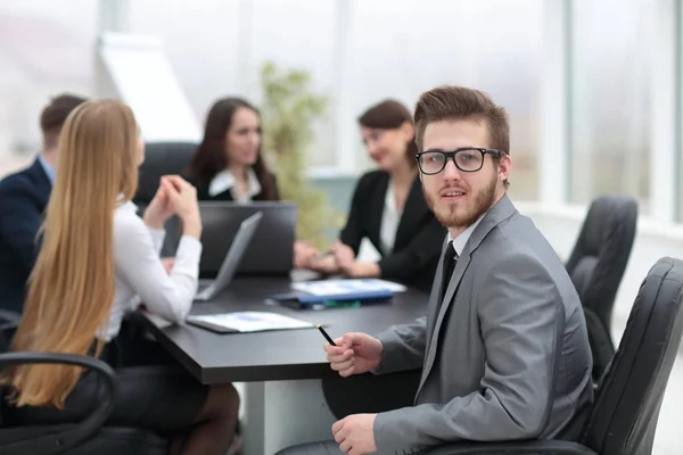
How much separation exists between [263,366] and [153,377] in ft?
2.00

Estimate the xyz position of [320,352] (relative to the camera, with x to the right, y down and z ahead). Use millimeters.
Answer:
(-49, 290, 2168)

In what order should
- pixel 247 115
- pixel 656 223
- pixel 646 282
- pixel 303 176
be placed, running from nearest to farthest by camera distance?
1. pixel 646 282
2. pixel 247 115
3. pixel 656 223
4. pixel 303 176

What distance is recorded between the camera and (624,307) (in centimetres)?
607

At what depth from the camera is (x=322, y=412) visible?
2260mm

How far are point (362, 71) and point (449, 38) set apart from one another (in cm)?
83

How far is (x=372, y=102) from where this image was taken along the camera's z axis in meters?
8.47

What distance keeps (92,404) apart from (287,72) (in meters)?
5.45

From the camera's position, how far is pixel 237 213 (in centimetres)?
338

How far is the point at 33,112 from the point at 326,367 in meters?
6.22

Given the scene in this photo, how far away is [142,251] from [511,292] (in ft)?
3.90

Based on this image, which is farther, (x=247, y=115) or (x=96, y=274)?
(x=247, y=115)

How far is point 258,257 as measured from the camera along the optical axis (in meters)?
3.51

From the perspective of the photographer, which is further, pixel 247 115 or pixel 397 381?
pixel 247 115

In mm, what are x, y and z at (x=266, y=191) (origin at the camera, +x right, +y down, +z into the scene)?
(-335, -161, 4184)

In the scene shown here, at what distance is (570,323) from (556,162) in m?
6.47

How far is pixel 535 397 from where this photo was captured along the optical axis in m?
1.57

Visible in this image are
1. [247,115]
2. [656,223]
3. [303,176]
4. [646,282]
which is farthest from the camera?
[303,176]

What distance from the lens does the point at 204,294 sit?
9.95 ft

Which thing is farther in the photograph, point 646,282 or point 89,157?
point 89,157

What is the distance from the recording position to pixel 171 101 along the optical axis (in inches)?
237

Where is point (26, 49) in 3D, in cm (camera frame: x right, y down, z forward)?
(-255, -144, 755)

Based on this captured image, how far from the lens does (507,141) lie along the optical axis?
180 centimetres
